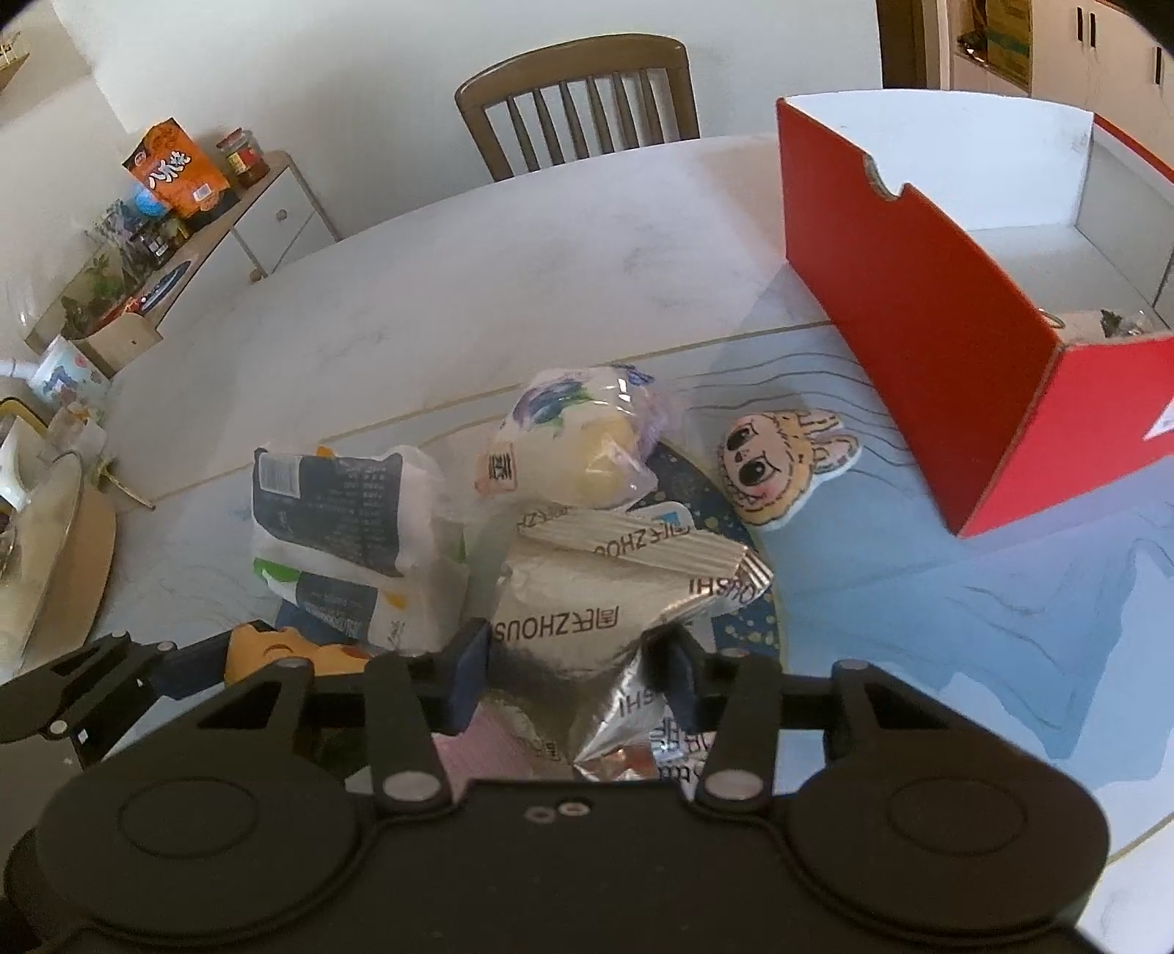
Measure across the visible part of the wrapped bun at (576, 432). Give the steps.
Actual span ≈ 6.4 cm
Opposite edges: (502, 422), (655, 444)
Apparent span = sqrt((655 - 502)^2 + (444 - 422)^2) = 155 px
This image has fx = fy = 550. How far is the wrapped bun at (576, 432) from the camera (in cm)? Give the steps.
Distance from the camera = focal length * actual span / apparent span = 550 * 6.4 / 155 = 22.7 cm
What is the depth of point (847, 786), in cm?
5.2
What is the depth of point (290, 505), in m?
0.216
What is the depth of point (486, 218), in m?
0.433
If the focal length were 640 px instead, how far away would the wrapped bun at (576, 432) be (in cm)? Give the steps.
Distance from the camera = focal length * actual span / apparent span = 640 * 6.4 / 155 = 26.4 cm
